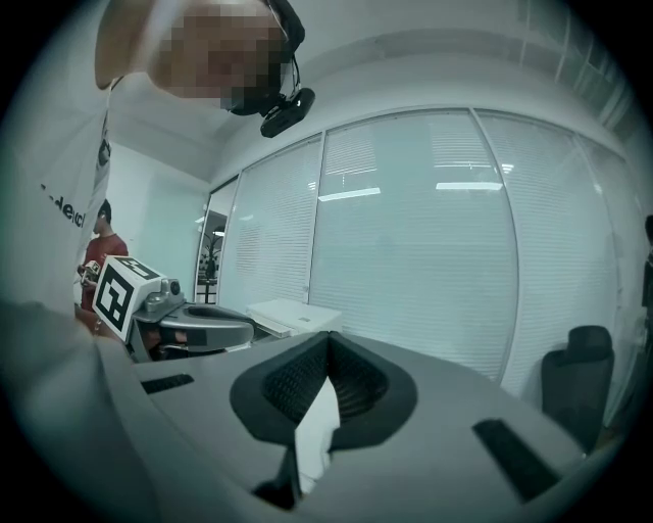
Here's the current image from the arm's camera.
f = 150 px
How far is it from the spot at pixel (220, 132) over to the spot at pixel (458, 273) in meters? Roughly 3.475m
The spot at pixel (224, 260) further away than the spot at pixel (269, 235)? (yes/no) Yes
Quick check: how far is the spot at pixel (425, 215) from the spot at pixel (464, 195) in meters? Roughly 0.228m
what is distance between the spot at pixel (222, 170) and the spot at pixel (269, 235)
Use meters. Roughly 1.667m
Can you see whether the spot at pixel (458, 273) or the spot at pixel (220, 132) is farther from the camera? The spot at pixel (220, 132)
